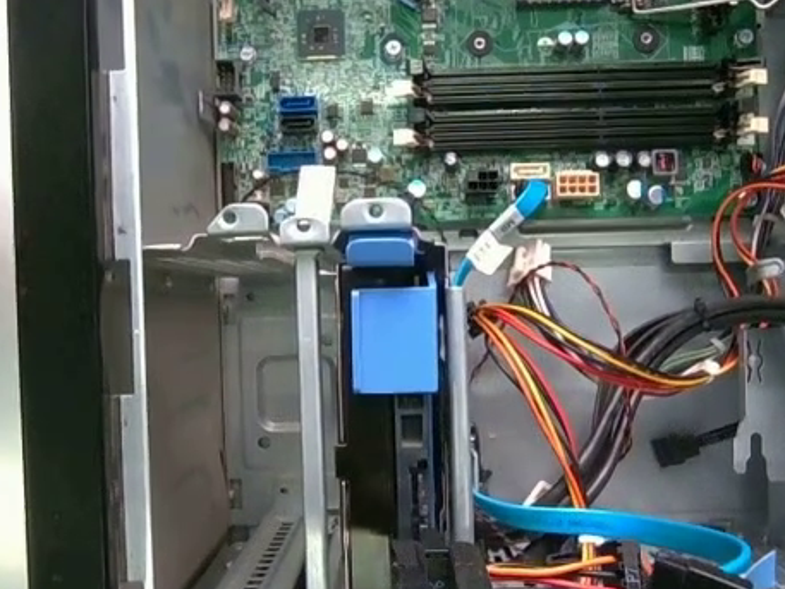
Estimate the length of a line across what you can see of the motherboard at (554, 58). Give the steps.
Actual size ≈ 24.6 cm
Edges: (215, 58), (756, 58)
Size in the image = 756 - 215 = 541 px
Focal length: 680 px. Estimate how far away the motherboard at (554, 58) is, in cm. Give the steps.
Depth = focal length × actual size / size in the image = 680 × 24.6 / 541 = 30.9 cm
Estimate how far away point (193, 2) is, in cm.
29.0
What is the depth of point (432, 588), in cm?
14.4
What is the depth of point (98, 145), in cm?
15.7
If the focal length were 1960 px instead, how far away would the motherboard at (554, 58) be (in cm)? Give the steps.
Depth = focal length × actual size / size in the image = 1960 × 24.6 / 541 = 89.1 cm
